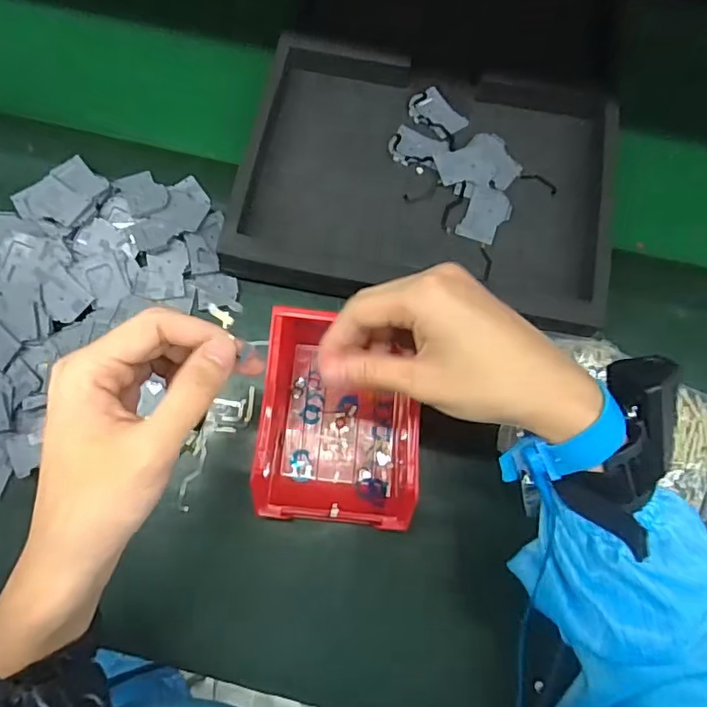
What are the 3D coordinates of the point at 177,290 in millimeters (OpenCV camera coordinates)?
(-143, -51, 447)

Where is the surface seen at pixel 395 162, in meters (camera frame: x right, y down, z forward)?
(0.036, -0.166, 0.481)

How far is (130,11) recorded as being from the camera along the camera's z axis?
2.814 feet

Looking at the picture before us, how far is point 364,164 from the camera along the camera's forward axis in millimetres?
482

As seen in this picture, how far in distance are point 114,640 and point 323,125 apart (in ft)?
1.44

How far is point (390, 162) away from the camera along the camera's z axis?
48.2cm

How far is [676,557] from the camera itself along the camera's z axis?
0.28 meters

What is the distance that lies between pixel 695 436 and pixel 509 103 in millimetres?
317

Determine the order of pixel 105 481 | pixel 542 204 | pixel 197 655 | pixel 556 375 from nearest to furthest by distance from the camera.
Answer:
pixel 105 481 → pixel 556 375 → pixel 197 655 → pixel 542 204

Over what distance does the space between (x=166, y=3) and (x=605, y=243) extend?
0.80 metres

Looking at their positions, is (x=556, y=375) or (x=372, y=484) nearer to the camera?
(x=556, y=375)

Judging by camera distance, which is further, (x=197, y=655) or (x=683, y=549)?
(x=197, y=655)

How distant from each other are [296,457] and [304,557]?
3.04 inches

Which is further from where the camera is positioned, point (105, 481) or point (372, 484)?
point (372, 484)

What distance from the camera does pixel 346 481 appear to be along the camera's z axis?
0.42 metres

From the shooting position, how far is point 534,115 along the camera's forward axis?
49.5cm

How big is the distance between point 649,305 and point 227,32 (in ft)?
2.53

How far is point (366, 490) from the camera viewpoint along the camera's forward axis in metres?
0.42

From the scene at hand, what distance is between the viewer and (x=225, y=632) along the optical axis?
0.41 metres

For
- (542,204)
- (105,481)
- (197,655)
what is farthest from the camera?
(542,204)

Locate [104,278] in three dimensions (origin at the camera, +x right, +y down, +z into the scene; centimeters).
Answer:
(-20.1, -6.0, 44.2)

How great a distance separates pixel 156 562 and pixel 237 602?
0.07m

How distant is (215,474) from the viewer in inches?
16.75
